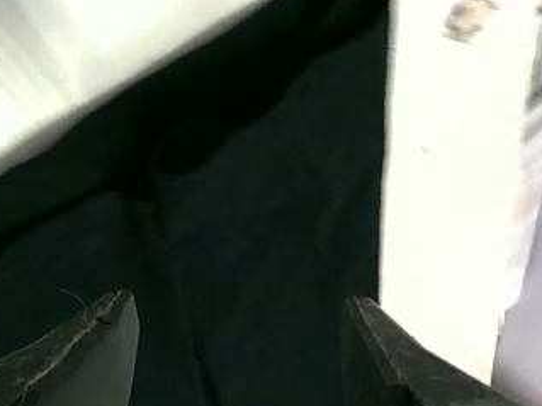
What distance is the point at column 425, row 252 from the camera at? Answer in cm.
I'd say 41.2 cm.

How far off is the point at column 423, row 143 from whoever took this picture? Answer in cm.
Roughly 32.9 cm from the viewpoint.

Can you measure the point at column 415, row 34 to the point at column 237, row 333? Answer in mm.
That's roughly 149 mm.

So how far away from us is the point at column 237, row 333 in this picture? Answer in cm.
Roughly 30.1 cm from the viewpoint.

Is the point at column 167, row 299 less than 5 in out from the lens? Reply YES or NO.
NO

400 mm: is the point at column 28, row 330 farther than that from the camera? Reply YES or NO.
NO

